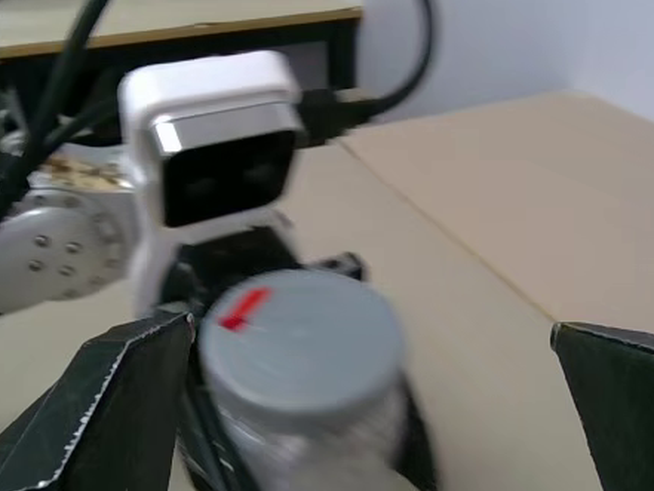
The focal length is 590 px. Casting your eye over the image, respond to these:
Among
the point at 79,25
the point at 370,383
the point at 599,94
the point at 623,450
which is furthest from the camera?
the point at 599,94

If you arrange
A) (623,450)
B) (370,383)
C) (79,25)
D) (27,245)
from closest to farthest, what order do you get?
(623,450)
(370,383)
(79,25)
(27,245)

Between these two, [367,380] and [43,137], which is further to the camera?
[43,137]

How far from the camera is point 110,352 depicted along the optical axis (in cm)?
7.4

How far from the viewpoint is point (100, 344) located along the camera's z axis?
0.076m

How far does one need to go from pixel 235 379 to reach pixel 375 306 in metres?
0.039

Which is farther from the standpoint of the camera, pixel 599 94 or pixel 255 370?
pixel 599 94

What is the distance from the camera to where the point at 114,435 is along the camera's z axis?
0.218ft

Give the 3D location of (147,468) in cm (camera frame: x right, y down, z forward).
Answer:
(-2.4, 3.0, 7.6)

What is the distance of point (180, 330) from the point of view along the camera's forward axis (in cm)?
9.5

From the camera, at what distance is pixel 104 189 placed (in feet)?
0.755

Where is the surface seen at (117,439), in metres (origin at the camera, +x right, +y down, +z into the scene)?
(-0.025, 0.023, 0.067)

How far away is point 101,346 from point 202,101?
0.104 m

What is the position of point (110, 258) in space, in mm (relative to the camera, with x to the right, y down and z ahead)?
(-93, 6, 249)

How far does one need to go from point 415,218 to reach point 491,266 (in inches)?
3.73

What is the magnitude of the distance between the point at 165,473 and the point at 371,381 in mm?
52

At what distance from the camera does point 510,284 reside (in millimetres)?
449

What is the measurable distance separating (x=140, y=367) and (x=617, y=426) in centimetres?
6.7

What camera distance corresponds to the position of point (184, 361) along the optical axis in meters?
0.097

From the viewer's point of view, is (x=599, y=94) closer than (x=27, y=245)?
No

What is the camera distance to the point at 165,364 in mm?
87

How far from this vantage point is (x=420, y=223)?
533 millimetres
